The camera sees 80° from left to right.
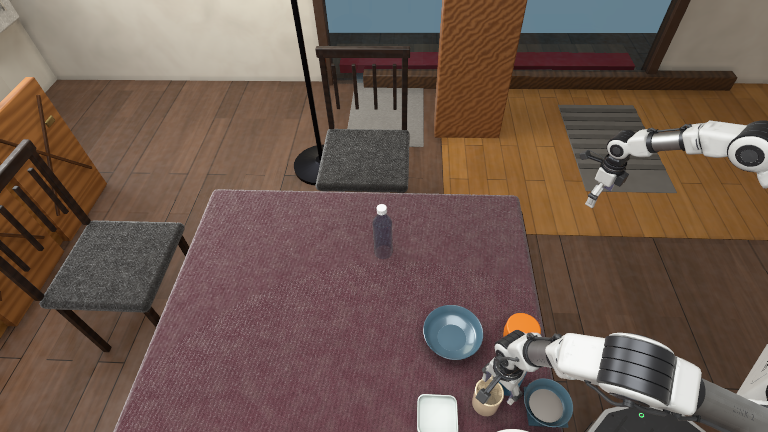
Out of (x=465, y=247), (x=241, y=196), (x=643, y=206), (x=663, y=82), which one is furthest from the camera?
(x=663, y=82)

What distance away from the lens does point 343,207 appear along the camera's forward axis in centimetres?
179.4

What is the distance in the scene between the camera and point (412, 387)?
1.327 meters

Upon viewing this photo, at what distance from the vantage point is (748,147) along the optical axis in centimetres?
102.1

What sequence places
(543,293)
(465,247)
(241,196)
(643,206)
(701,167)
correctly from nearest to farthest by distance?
(465,247)
(241,196)
(543,293)
(643,206)
(701,167)

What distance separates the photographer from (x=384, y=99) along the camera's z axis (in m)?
3.529

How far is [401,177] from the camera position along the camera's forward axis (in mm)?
2265

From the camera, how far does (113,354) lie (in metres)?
2.230

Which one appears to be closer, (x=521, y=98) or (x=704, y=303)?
(x=704, y=303)

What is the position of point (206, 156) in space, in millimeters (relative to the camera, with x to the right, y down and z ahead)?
(-1226, -411, 3166)

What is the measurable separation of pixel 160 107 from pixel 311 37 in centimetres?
129.5

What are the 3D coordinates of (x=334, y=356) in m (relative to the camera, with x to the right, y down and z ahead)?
(-0.151, 0.428, 1.395)

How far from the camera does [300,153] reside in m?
3.121

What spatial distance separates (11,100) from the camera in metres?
2.276

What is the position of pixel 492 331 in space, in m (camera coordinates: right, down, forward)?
(0.339, 0.361, 1.434)

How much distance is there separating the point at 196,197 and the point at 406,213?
171.9 centimetres

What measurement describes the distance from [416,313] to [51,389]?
1.834 m

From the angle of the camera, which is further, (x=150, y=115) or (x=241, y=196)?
(x=150, y=115)

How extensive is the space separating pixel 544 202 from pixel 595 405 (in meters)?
1.202

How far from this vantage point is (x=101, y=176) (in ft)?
9.675

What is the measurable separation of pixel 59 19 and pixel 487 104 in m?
3.241

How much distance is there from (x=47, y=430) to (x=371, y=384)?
1.647 meters

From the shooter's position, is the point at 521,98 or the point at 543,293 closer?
the point at 543,293
